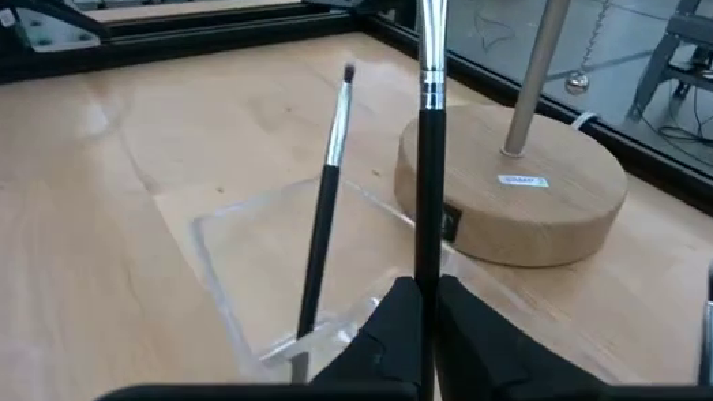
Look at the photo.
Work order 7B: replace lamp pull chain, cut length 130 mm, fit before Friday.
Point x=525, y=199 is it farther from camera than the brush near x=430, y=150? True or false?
true
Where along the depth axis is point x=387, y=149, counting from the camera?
around 32.8 cm
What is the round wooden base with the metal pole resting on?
A light wooden tabletop
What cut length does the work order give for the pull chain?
130 mm
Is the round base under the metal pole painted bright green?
No, it is a light wood colour.
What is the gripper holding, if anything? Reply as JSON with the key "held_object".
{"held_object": "brush"}
